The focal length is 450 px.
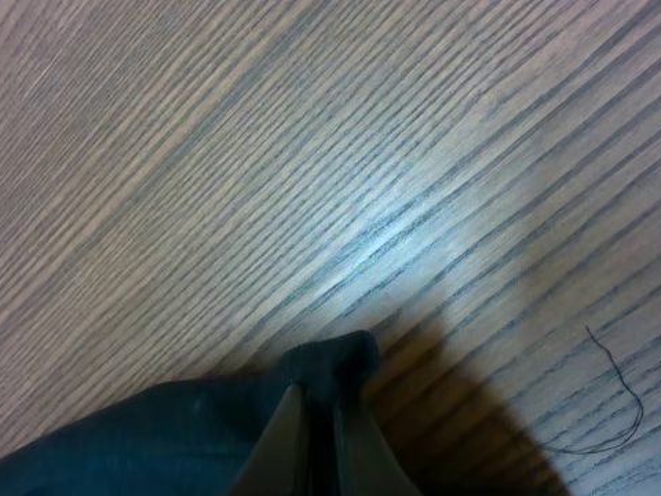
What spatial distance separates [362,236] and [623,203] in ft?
0.29

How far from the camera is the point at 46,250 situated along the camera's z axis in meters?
0.22

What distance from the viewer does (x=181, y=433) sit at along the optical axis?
181mm

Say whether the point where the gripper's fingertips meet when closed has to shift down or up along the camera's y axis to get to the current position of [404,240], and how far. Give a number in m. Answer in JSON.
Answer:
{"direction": "up", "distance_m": 0.037}

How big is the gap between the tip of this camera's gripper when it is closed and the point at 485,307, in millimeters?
88

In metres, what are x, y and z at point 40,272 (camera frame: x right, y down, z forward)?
(-0.146, 0.012, 0.221)

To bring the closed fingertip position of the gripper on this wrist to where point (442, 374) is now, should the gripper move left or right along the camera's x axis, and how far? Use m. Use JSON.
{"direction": "right", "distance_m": 0.043}

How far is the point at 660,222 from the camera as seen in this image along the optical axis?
0.475ft

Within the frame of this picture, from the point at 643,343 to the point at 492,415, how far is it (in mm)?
54

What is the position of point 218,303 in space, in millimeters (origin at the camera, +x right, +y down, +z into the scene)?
(-48, 24, 192)

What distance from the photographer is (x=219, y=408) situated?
0.18 metres

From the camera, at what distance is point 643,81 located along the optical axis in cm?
14.6

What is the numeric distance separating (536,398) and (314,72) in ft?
0.48

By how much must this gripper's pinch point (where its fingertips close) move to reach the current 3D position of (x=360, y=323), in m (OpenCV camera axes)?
(0.014, -0.005, 0.079)

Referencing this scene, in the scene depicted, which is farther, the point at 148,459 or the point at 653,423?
the point at 148,459

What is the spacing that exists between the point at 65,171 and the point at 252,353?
132mm

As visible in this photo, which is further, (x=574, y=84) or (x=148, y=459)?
(x=148, y=459)

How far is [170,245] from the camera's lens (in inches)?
7.83

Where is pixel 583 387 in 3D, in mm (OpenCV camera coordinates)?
(85, 47, 151)

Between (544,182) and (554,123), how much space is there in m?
0.02

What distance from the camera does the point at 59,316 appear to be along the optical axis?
0.713 feet

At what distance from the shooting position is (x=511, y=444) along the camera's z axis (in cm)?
15.7

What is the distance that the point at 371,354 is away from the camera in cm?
17.0

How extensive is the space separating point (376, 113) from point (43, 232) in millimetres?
175

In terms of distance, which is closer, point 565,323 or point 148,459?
point 565,323
